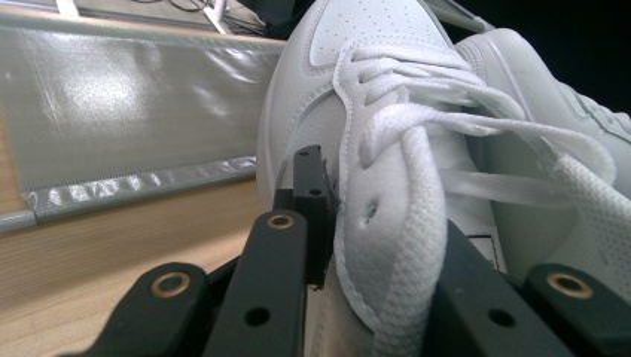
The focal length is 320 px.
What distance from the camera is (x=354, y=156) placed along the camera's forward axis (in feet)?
0.301

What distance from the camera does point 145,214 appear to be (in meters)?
0.256

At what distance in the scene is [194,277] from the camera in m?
0.061

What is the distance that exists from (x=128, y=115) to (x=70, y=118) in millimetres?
47

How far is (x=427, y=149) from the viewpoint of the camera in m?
0.078

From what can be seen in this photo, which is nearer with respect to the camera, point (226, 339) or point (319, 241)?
point (226, 339)

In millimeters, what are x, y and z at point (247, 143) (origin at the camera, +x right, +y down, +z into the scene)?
(-74, -38, 361)

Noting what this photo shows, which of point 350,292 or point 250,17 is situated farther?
point 250,17

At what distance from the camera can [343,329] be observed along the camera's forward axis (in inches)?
3.00

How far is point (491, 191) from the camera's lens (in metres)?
0.102

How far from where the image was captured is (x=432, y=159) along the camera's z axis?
0.076m

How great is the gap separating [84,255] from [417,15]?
0.257 metres

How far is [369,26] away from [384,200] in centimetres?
11.6

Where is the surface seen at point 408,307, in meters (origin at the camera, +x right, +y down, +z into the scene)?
(0.018, 0.025, 0.062)

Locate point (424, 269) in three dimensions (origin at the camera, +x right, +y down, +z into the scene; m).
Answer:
(0.021, 0.018, 0.062)

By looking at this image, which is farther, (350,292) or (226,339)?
(350,292)

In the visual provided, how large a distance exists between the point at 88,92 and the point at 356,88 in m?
0.311

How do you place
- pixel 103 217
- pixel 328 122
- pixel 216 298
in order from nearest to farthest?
pixel 216 298
pixel 328 122
pixel 103 217

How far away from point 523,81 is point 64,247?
0.320 m

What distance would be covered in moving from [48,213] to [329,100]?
21.9cm

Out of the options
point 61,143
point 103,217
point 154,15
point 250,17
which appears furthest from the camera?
point 250,17

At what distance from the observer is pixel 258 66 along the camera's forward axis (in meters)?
0.490

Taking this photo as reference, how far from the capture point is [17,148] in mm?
245
